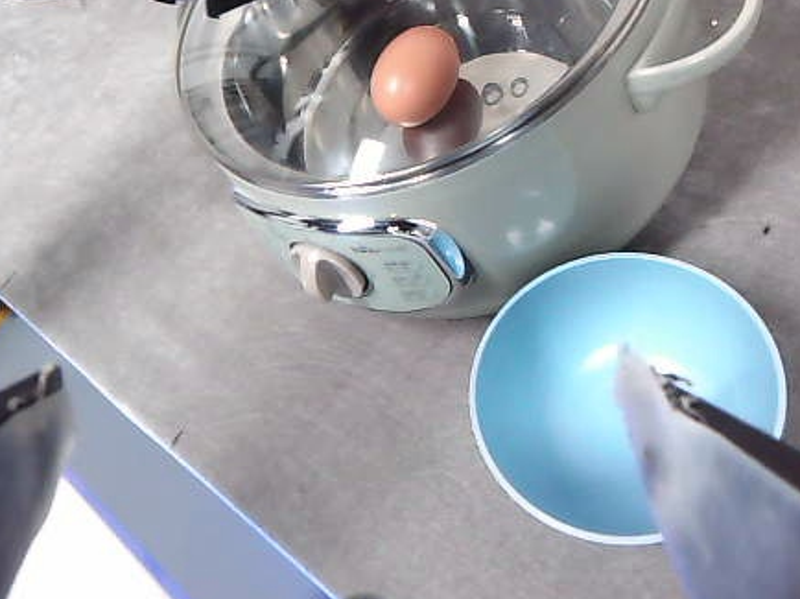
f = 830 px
Q: Distance the end effector must still advance to draw level with the steamer located at (x=579, y=187)? [cm] Digits only.
A: 21.4
Q: how far left-right is the brown egg located at (x=411, y=72) relative to the hand
[cm]
A: right 3.2
Q: The brown egg located at (x=411, y=72): still ahead of the fingertips after they advance 50 cm in the direction they face?
A: no
Q: How far across, left or right, is the steamer located at (x=579, y=187) from the jaws? [cm]
A: right 9.6
